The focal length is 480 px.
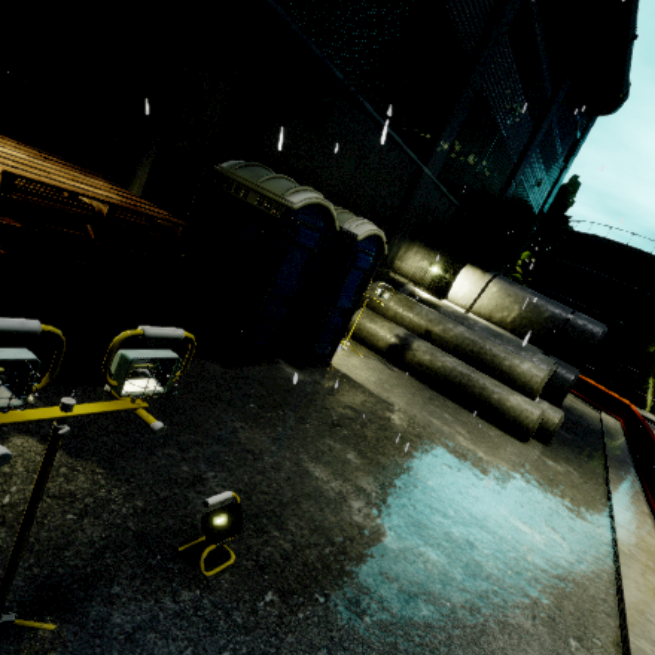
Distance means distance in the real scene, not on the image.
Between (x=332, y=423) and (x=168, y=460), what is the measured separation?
305 cm

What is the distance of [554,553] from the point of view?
6.19 metres

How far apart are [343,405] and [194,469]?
3.85 meters

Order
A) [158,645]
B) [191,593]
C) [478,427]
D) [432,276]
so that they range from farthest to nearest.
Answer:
[432,276] > [478,427] > [191,593] > [158,645]

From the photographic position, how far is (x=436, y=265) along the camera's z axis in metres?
17.9

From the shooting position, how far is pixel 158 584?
3260mm

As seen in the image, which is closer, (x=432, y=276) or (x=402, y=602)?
(x=402, y=602)

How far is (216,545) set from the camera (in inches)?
141

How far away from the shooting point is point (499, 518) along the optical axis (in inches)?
256

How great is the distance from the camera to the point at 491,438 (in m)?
10.3

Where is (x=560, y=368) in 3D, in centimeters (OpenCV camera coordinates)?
(792, 142, 1540)

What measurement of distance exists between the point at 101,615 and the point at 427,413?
7.96 meters

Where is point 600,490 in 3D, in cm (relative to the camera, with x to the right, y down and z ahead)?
(631, 377, 1017)

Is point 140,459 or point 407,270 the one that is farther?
point 407,270

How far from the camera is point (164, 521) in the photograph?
386 centimetres

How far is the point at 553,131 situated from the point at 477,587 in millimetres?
22536

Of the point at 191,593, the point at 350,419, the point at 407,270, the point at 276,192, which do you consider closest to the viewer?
the point at 191,593

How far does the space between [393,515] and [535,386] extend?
7.59 meters

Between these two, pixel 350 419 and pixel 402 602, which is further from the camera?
pixel 350 419

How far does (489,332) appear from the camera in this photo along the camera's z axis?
14.5m

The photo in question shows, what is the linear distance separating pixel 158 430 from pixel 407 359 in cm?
1056

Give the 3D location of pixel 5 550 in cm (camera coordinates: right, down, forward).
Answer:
(-201, 142, 309)

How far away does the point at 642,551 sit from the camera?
7250 millimetres
